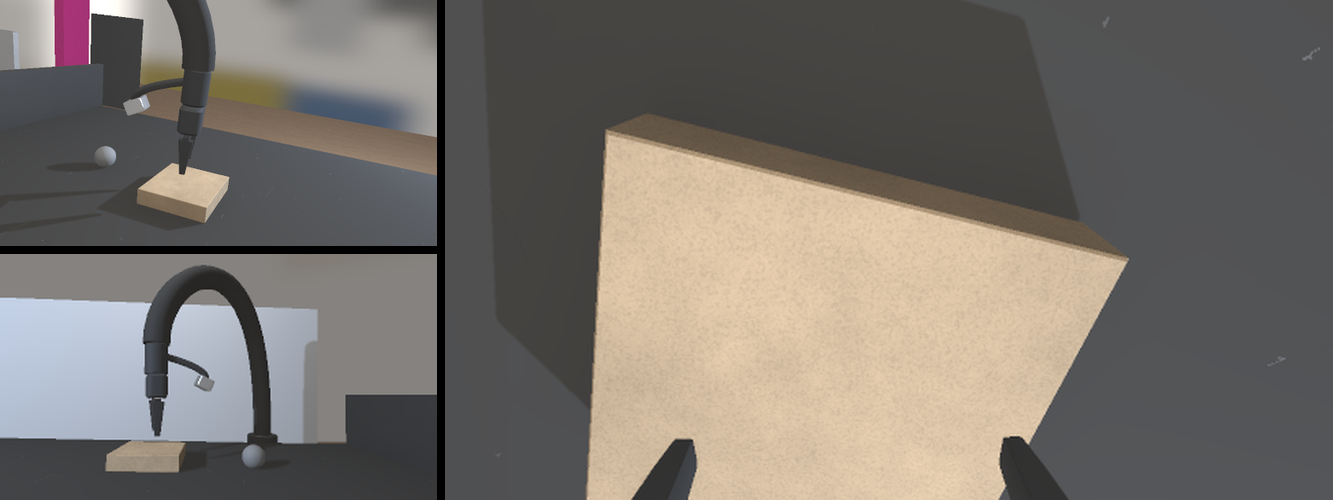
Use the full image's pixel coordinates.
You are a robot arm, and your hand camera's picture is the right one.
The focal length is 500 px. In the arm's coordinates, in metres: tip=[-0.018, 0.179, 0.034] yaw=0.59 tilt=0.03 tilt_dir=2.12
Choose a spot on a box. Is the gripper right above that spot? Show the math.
Box: at (824, 337)
Spot straight below the gripper: (846, 376)
Offset right in the picture ≈ -0.006 m
Offset up in the picture ≈ 0.012 m
Picture right, in the arm's axes = (cos(yaw), sin(yaw)) = (cos(0.59), sin(0.59)) = (0.831, 0.556)
Picture up, in the arm's axes = (-sin(yaw), cos(yaw)) = (-0.556, 0.831)
Move = offset right × picture right + offset up × picture up = -0.006 × (0.831, 0.556) + 0.012 × (-0.556, 0.831) = (-0.012, 0.007) m
New position = tip + move = (-0.018, 0.179) + (-0.012, 0.007) = (-0.030, 0.186) m
Length of the move = √((-0.012)² + 0.007²) = 0.014 m
Lined up (within 0.02 m)? 0.014 < 0.02, so yes
